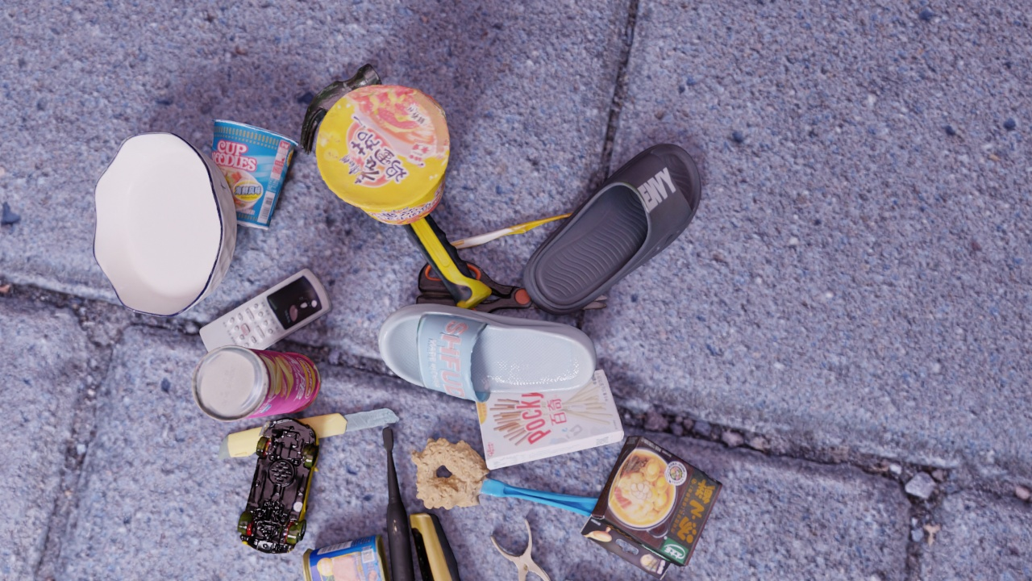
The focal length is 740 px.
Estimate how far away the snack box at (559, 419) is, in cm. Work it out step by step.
Opposite edges: (481, 435), (615, 404)
True size across the view ~ 15.8 cm
Size in pixels = sqrt((615 - 481)**2 + (435 - 404)**2) = 138 px
Distance from the camera = focal length * true size / size in pixels = 740 * 15.8 / 138 = 84.7 cm
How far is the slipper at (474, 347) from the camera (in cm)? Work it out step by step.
Opposite edges: (377, 340), (593, 374)
True size across the view ~ 24.3 cm
Size in pixels = sqrt((593 - 377)**2 + (374 - 340)**2) = 219 px
Distance from the camera = focal length * true size / size in pixels = 740 * 24.3 / 219 = 82.1 cm
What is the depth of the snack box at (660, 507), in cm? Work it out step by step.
Opposite edges: (681, 458), (629, 562)
True size across the view ~ 13.2 cm
Size in pixels = sqrt((681 - 629)**2 + (562 - 458)**2) = 116 px
Distance from the camera = focal length * true size / size in pixels = 740 * 13.2 / 116 = 84.2 cm
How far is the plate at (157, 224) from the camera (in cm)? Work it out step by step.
Opposite edges: (165, 132), (165, 316)
True size across the view ~ 20.5 cm
Size in pixels = 316 - 132 = 184 px
Distance from the camera = focal length * true size / size in pixels = 740 * 20.5 / 184 = 82.4 cm
